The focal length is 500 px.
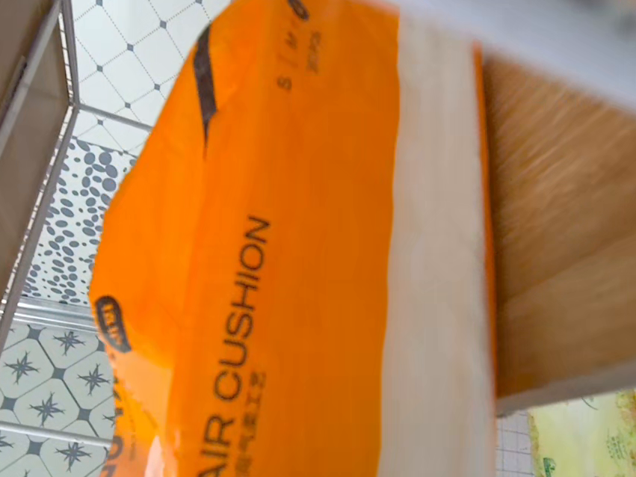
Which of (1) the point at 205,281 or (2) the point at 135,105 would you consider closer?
(1) the point at 205,281

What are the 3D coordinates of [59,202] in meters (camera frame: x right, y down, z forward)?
(-0.345, -0.043, 0.678)

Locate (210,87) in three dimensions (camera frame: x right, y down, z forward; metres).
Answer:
(-0.020, -0.025, 0.095)

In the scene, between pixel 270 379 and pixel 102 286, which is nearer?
pixel 270 379

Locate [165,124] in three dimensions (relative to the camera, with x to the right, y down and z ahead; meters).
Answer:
(-0.030, -0.020, 0.101)

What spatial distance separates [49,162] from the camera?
0.318m

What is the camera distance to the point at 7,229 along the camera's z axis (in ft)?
0.866

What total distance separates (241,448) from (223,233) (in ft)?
0.097

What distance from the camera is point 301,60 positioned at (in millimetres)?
91

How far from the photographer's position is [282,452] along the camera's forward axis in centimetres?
6.7

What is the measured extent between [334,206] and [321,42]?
0.099 ft

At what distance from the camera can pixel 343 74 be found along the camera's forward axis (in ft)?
0.307

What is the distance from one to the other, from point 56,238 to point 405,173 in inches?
29.91

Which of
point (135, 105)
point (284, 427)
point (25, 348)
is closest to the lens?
point (284, 427)

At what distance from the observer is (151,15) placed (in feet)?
1.577

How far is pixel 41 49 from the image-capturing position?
25.5cm

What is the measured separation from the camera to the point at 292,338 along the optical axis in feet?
0.239

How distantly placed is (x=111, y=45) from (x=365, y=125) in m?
0.487

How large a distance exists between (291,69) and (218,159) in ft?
0.065

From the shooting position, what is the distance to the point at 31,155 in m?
0.280

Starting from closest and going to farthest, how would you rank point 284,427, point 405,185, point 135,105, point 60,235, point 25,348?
point 284,427 < point 405,185 < point 135,105 < point 60,235 < point 25,348

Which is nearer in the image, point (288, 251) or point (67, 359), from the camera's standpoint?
point (288, 251)

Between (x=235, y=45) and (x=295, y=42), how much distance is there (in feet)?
0.038
